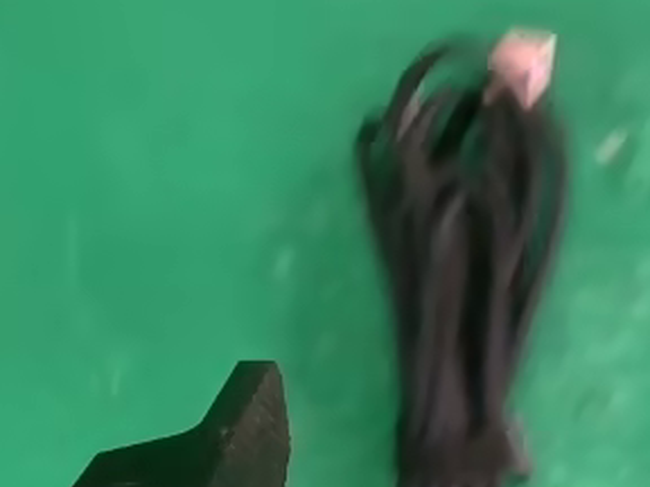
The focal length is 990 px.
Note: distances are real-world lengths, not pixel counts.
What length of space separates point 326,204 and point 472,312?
0.044 m

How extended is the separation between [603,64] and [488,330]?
6.7 cm

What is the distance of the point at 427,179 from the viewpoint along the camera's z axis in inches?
8.94

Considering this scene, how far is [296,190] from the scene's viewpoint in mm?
244

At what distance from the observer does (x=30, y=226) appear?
26.1 centimetres

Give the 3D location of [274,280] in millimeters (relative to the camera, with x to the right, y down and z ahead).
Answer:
(-11, 9, 247)

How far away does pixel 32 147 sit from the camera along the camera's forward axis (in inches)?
10.20

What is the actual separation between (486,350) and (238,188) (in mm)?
71

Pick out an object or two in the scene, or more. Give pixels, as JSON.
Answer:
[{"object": "data cable", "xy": [463, 436]}]

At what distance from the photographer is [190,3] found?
0.810 ft

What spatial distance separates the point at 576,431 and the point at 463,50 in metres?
0.095

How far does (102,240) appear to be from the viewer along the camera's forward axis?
0.842 feet

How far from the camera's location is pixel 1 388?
26.6 cm

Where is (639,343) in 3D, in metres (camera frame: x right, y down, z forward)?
(0.075, 0.024, 0.226)

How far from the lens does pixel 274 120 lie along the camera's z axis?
0.244 meters
